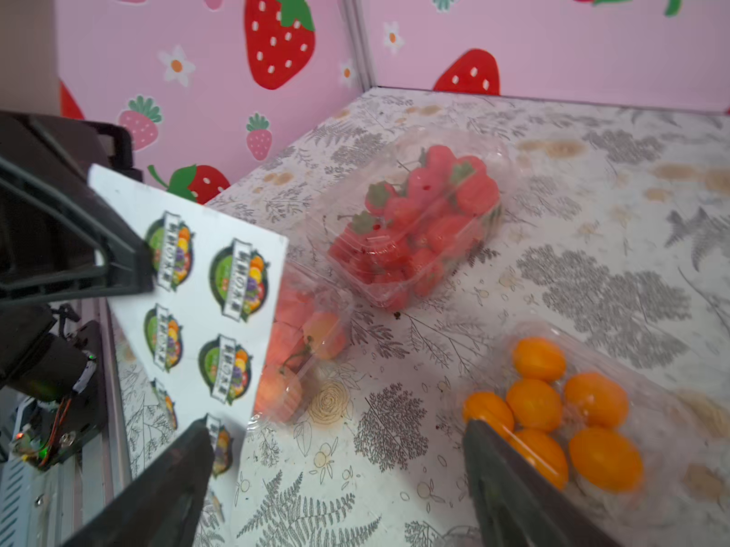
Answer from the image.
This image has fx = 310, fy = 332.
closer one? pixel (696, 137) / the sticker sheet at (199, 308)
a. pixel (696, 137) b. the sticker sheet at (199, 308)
b.
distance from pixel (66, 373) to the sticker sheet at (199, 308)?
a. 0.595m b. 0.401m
b.
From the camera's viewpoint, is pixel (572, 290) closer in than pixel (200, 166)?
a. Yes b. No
a.
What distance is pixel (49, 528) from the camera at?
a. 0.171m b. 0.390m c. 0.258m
c.
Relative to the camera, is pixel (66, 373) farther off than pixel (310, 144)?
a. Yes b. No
b.
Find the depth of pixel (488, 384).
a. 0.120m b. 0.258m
b.
